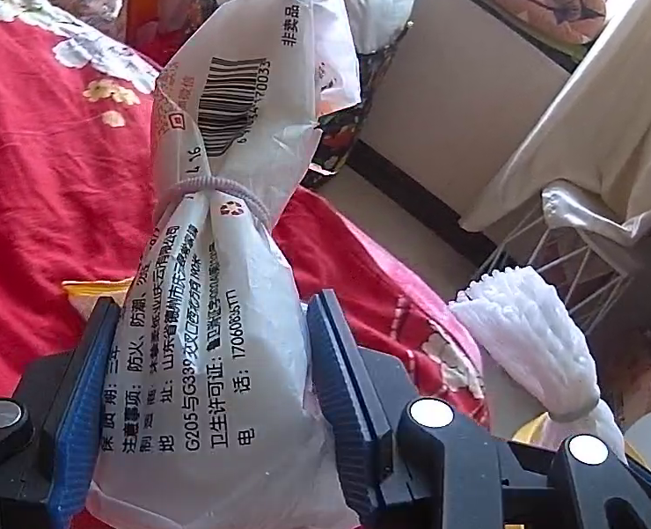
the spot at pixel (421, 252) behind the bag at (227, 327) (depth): 145.5 cm
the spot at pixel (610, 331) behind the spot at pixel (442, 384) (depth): 110.9 cm
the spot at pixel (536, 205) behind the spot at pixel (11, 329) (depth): 114.3 cm
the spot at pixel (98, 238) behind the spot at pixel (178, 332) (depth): 20.2 cm
